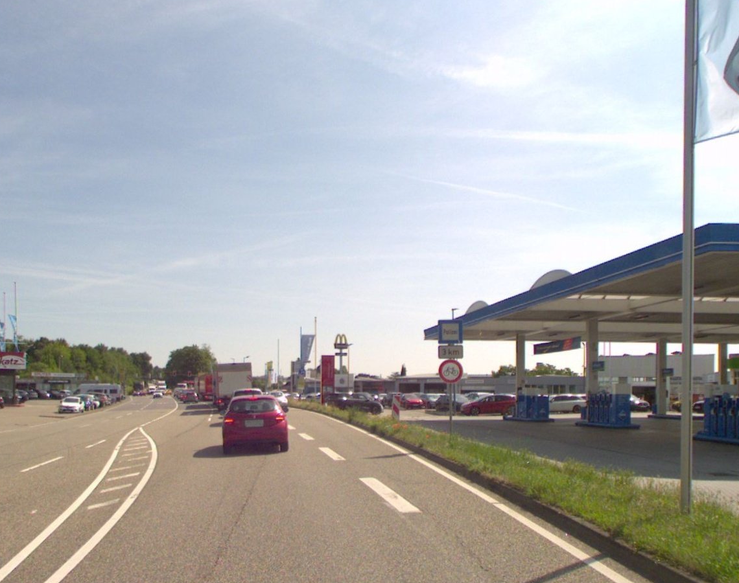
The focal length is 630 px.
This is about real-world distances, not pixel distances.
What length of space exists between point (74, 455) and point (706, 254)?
17317mm

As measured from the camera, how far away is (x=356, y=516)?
7172mm

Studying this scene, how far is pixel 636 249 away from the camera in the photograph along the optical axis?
63.6 ft

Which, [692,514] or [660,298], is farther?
[660,298]

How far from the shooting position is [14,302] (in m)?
57.9

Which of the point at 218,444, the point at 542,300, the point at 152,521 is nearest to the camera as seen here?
the point at 152,521

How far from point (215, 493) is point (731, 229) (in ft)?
46.4

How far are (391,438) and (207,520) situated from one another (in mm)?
11549

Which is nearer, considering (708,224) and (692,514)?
(692,514)

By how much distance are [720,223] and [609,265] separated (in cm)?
452

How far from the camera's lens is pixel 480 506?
25.7 ft

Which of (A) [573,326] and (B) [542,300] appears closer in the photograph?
(B) [542,300]

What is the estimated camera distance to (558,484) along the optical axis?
7.78 m

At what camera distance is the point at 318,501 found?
833 cm

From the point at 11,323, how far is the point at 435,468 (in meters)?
57.3

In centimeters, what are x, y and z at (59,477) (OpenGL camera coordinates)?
(-621, -361, -1142)

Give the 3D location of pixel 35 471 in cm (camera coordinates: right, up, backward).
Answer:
(-728, -381, -1235)

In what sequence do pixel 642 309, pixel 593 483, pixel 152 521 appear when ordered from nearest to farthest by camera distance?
pixel 152 521, pixel 593 483, pixel 642 309

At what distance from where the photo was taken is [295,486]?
9.67m

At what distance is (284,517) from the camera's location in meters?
7.06

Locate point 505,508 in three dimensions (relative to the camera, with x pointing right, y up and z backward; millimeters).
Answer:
(1608, -2620, -7638)

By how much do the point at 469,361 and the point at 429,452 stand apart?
300 centimetres

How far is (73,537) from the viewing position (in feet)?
20.3
